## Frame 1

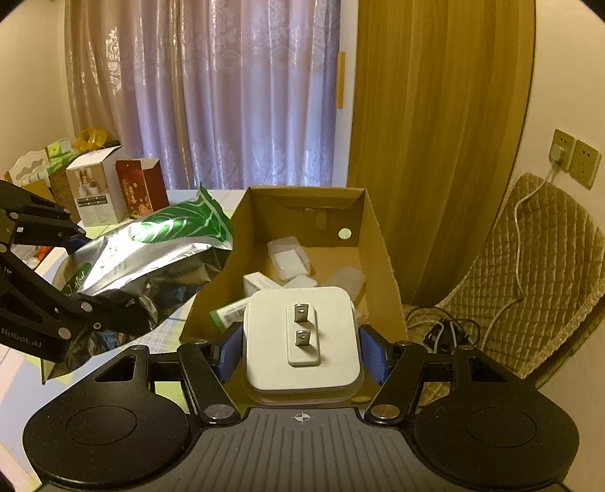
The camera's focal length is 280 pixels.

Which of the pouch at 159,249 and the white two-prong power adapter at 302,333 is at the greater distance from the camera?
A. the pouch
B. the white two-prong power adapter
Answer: A.
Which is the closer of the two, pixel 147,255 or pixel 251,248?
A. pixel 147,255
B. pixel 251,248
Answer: A.
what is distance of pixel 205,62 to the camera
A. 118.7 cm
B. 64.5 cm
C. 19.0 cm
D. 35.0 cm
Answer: A.
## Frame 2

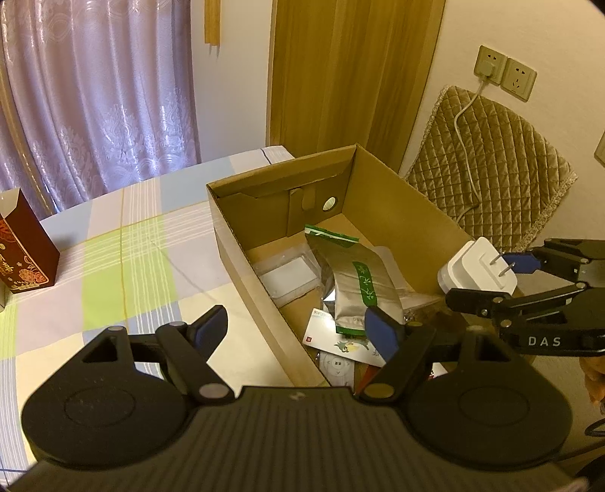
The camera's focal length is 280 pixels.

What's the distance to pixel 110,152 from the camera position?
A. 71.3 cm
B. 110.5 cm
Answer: B.
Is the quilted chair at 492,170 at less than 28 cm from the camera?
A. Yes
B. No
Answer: B.
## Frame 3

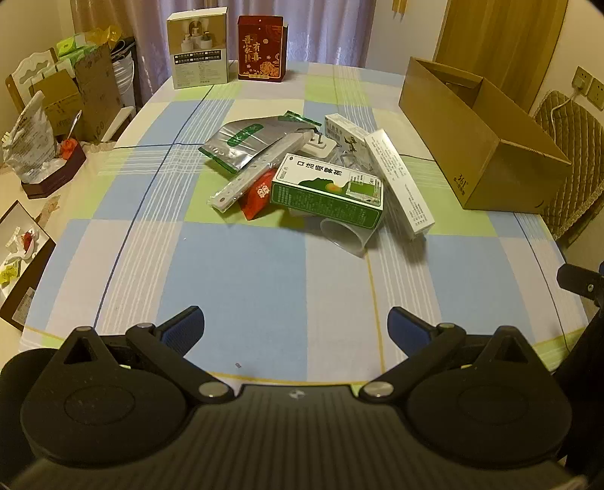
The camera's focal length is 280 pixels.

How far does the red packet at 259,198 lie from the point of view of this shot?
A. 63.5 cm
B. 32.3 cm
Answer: B.
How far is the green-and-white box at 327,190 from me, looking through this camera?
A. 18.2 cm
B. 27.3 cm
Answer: B.
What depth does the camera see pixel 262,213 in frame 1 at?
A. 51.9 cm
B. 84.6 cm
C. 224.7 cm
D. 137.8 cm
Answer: A.
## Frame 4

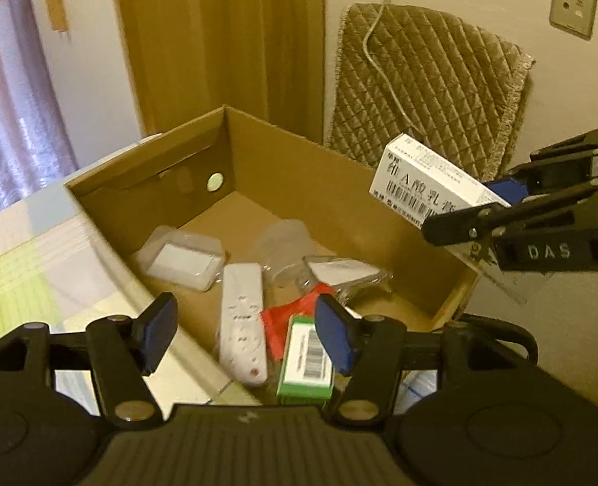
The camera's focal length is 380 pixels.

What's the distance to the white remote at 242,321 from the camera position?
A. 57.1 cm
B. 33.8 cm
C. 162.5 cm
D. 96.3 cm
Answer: B.
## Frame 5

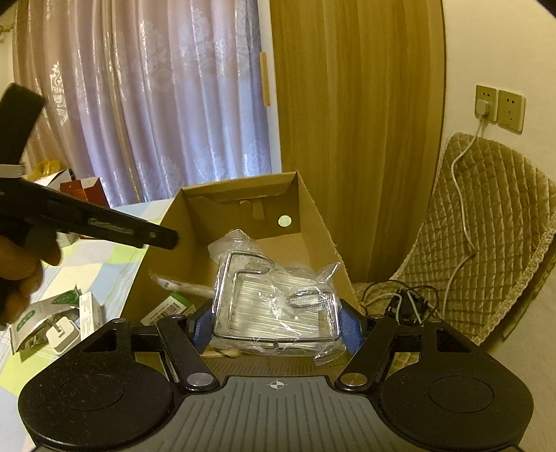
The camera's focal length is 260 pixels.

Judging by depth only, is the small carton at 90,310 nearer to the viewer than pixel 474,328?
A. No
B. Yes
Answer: B.
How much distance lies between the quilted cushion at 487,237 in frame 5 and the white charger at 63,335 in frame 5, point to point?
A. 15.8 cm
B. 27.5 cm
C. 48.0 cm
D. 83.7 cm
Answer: D.
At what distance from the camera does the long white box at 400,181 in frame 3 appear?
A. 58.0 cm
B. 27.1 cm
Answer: B.
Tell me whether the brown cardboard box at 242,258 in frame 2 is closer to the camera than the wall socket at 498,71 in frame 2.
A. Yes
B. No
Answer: A.
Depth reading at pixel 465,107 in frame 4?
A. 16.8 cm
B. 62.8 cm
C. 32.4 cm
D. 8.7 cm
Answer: B.
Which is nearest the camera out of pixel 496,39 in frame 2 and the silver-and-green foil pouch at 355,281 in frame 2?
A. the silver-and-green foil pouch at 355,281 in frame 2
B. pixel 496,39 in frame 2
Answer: A.
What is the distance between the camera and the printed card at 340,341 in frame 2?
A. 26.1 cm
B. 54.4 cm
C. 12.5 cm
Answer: A.
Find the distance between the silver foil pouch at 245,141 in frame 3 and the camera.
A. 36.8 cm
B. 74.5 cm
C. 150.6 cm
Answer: A.
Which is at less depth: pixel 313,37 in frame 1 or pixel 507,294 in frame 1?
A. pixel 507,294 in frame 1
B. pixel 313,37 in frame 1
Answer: A.
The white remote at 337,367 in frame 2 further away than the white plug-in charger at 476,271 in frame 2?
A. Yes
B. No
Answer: A.
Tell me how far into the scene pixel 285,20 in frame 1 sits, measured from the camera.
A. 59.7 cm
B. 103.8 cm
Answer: B.
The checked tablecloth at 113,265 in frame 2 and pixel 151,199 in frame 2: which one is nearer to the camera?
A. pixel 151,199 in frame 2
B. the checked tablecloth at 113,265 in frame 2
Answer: B.
